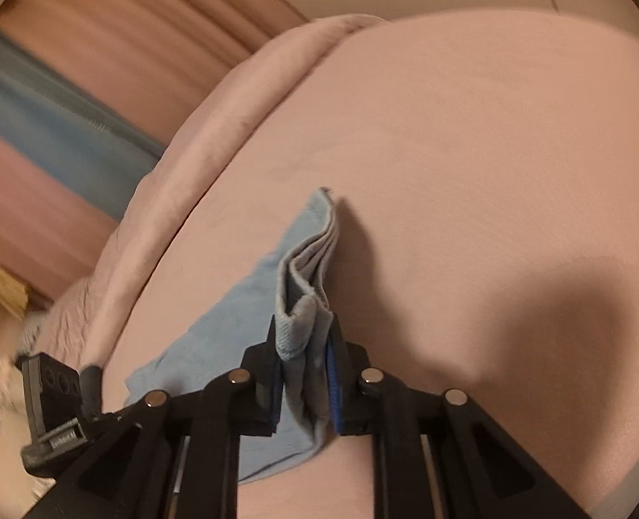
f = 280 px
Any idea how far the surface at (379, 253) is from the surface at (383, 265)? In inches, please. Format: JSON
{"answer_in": 0.3}
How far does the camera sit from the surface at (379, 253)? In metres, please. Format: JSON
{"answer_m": 0.170}
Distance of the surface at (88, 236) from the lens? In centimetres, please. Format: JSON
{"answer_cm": 109.2}
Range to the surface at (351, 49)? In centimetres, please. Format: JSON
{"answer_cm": 38.9}
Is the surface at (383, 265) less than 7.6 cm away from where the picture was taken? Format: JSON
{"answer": false}
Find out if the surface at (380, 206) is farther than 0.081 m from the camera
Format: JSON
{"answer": true}
